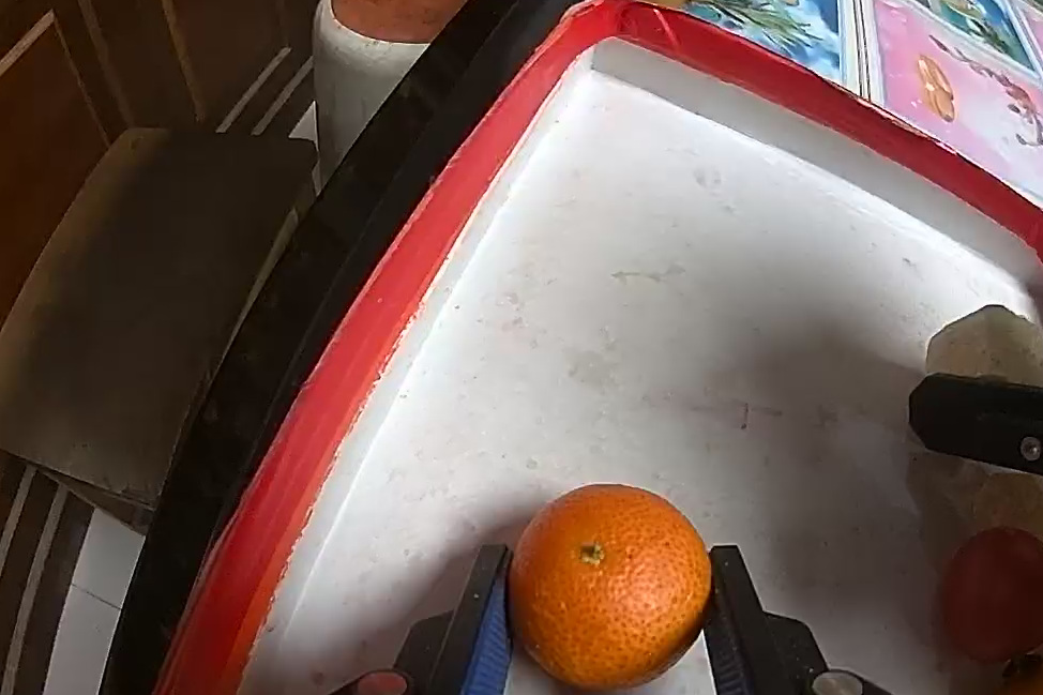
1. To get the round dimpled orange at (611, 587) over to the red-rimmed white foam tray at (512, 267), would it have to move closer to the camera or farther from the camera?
farther
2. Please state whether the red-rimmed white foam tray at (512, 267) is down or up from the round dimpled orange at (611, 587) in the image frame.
up
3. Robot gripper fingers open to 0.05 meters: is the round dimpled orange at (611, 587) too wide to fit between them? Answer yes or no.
no
